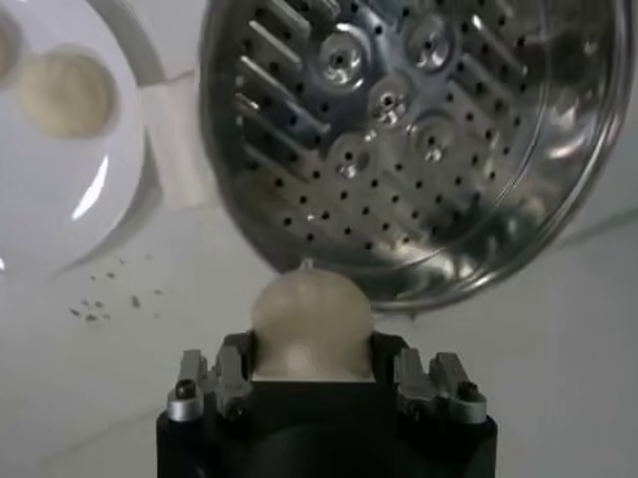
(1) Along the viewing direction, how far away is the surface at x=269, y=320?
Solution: Roughly 0.220 m from the viewpoint.
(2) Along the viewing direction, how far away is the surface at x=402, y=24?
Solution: Roughly 0.318 m from the viewpoint.
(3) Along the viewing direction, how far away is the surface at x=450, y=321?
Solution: Roughly 0.560 m from the viewpoint.
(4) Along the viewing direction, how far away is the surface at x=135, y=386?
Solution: Roughly 0.524 m from the viewpoint.
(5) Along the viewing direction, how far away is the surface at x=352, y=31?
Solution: Roughly 0.313 m from the viewpoint.
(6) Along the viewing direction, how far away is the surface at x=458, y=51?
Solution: Roughly 0.333 m from the viewpoint.
